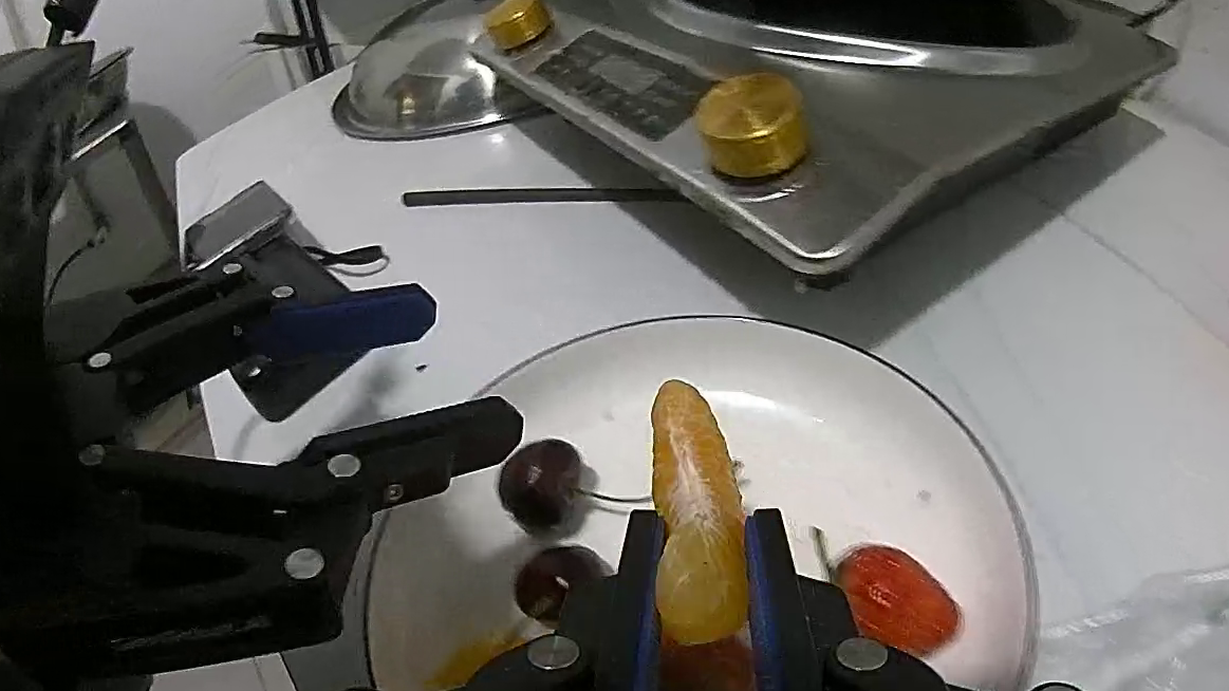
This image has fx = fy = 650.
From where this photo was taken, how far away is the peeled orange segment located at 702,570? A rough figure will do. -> Roughly 11 centimetres.
